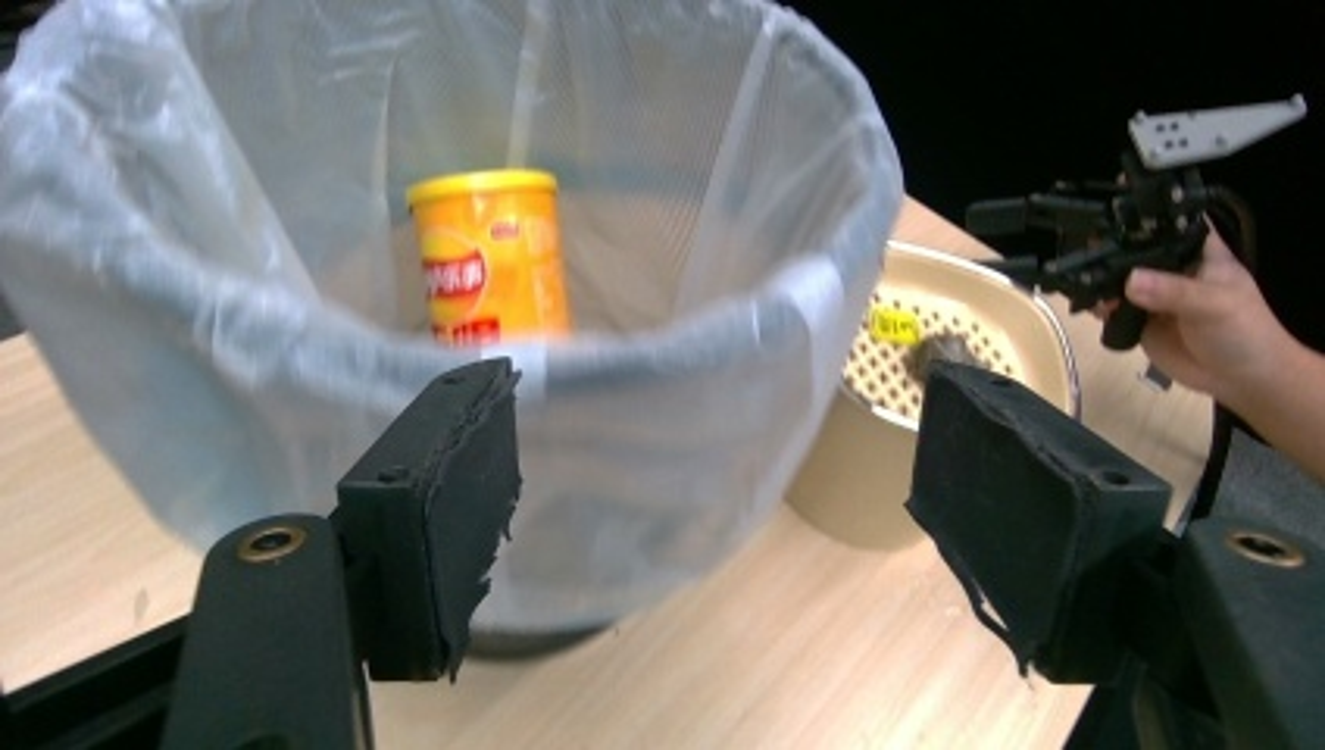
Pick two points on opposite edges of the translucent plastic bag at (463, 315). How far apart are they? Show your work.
Actual span: about 21.0 cm
Opposite edges: (20, 315), (860, 315)
Span in pixels = 860 - 20 = 840 px
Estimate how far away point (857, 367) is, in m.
0.39
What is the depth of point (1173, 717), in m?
0.06
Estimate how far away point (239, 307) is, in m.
0.14
